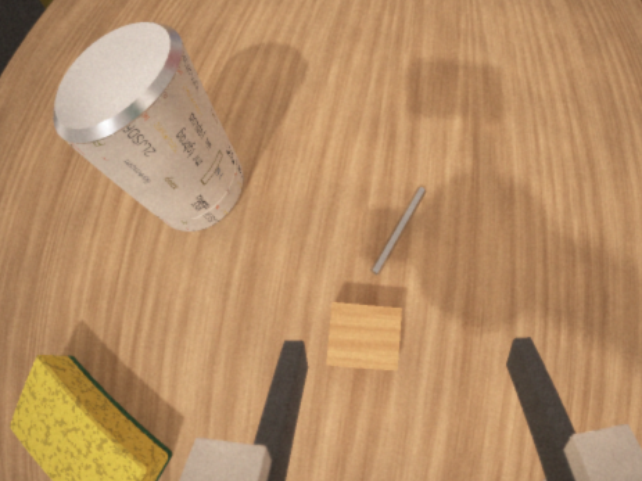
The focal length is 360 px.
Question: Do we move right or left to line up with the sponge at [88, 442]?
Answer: Left

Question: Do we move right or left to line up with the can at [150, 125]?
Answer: Left

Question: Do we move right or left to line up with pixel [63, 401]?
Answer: Left

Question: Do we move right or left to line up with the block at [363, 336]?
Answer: Left

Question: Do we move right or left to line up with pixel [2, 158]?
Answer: Left

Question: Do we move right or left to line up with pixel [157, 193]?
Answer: Left

